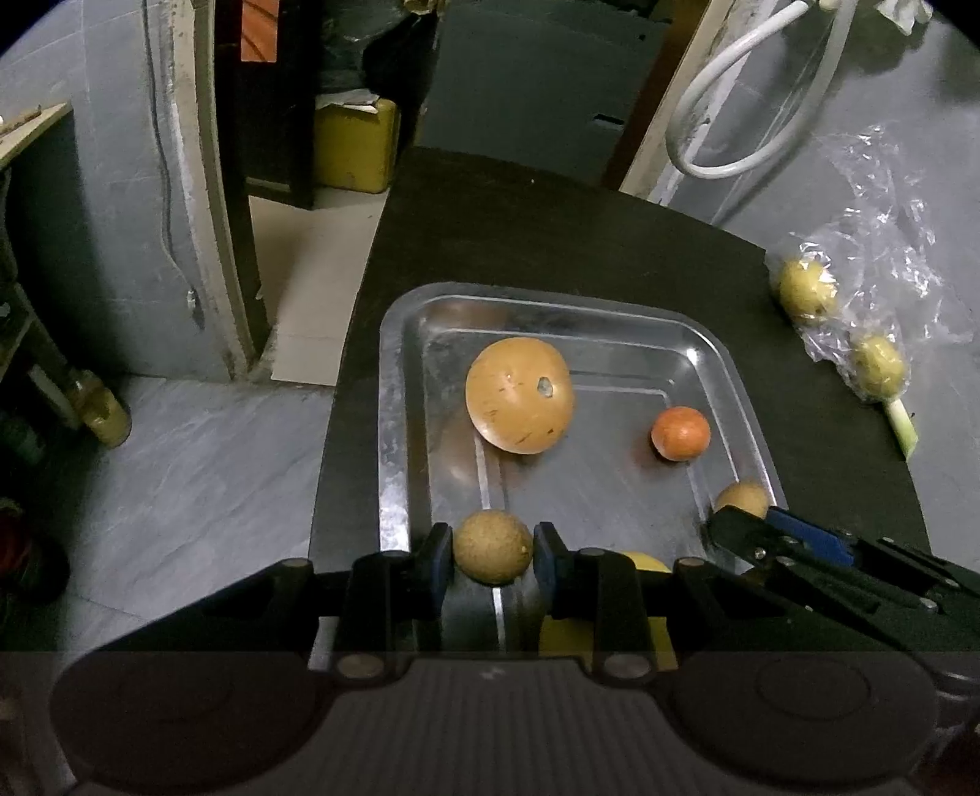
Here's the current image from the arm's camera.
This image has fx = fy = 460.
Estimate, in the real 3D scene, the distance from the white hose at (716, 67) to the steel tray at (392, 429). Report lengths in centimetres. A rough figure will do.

Close to 50 centimeters.

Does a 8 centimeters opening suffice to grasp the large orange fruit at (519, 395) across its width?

yes

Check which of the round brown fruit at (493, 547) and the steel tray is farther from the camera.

My answer is the steel tray.

